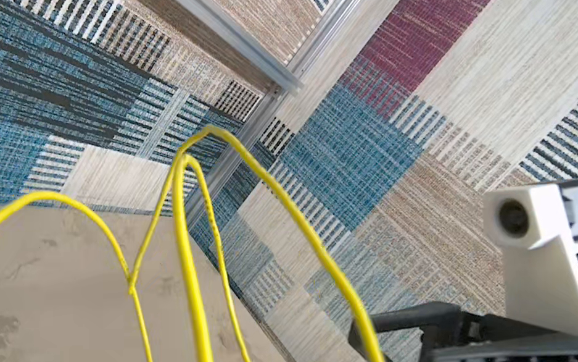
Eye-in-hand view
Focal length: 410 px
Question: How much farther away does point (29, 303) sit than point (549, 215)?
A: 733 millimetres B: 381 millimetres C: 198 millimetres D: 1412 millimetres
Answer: C

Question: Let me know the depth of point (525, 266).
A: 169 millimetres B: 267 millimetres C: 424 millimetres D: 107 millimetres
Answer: B

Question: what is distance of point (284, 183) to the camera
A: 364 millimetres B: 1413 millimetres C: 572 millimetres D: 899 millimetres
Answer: D

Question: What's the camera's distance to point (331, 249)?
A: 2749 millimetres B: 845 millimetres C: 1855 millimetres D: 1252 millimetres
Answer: B

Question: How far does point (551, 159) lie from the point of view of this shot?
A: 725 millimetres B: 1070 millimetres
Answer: A

